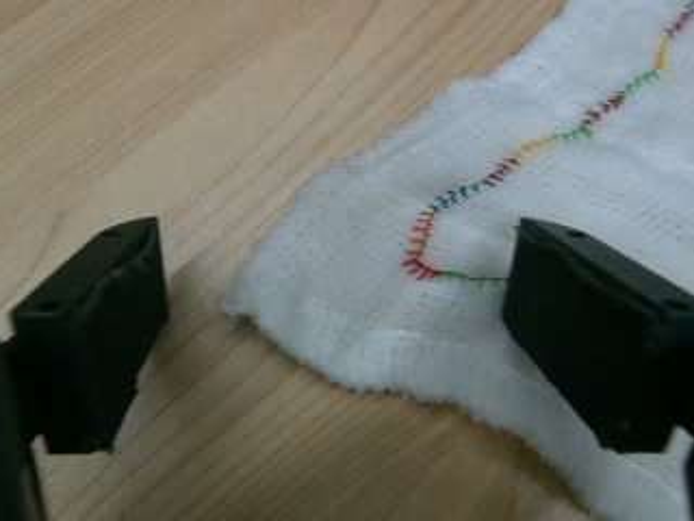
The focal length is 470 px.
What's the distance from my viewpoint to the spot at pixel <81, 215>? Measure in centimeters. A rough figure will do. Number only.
10
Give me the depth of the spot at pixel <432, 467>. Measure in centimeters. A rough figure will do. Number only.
10
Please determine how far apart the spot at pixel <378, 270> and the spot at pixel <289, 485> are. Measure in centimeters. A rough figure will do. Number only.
5
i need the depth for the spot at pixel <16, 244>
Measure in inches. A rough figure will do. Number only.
4
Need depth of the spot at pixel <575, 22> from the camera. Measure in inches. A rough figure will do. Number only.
5
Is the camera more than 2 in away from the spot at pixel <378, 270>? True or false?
true
